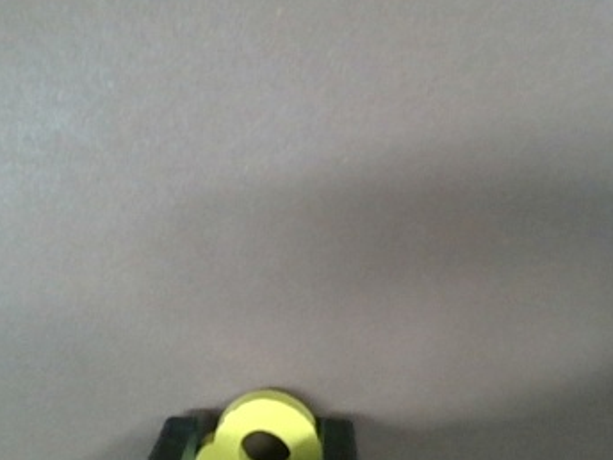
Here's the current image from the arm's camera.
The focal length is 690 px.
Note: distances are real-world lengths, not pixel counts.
Determine the distance from the point at <221, 209> to the point at <526, 225>. Roughly is fine. Spell it out.
Seven centimetres.
Distance from the point at <200, 22> to the point at <569, 418>? Roughly is fine. Spell it out.
Twelve centimetres.
depth from camera for the point at <380, 218>
Roughly is fine. Spell it out.
Sixteen centimetres.
Give me the depth of the point at <578, 368>. Roughly is fine. Spell it out.
Sixteen centimetres.
In this photo, does the point at <569, 418> lie less than 7.3 centimetres from the point the shot was taken from? Yes or no?
No.
Need depth of the point at <200, 22> from the camera. Roughly is fine. Spell it out.
Fifteen centimetres.
Could you estimate how far the point at <49, 232> is from the camera? Roughly is fine. Spell it out.
Sixteen centimetres.
